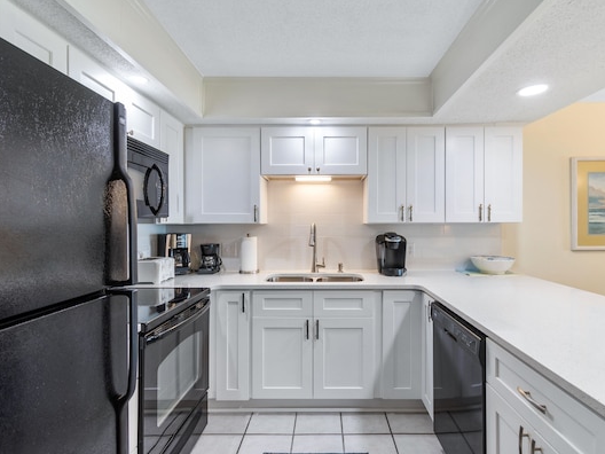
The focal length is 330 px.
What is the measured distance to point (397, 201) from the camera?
2629 mm

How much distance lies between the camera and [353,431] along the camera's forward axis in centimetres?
212

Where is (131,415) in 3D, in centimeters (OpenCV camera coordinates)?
(-69, 76, 138)

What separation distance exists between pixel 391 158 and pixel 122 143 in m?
2.09

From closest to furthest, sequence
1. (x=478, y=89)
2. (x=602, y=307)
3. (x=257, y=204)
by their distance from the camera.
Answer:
(x=602, y=307), (x=478, y=89), (x=257, y=204)

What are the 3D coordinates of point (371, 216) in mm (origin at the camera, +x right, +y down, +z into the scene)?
(574, -92, 2648)

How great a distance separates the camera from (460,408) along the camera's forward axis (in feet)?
5.12

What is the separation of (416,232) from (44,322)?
267cm

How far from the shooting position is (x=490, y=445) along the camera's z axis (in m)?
1.28

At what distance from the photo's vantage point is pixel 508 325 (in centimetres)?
131

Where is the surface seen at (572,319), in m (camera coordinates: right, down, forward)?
(1.18, 0.40, 1.36)

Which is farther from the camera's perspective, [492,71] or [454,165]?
[454,165]

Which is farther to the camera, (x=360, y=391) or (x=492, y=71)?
(x=360, y=391)

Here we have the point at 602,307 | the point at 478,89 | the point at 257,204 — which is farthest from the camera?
the point at 257,204

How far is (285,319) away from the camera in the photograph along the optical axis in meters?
2.33

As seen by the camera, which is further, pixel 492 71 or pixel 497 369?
pixel 492 71

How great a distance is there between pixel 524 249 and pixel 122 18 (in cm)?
335

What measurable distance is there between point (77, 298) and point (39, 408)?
0.23 m

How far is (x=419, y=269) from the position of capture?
9.37ft

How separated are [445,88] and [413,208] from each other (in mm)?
917

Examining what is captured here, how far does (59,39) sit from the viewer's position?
138 cm

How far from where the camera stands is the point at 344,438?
206 cm

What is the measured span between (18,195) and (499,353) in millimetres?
1535
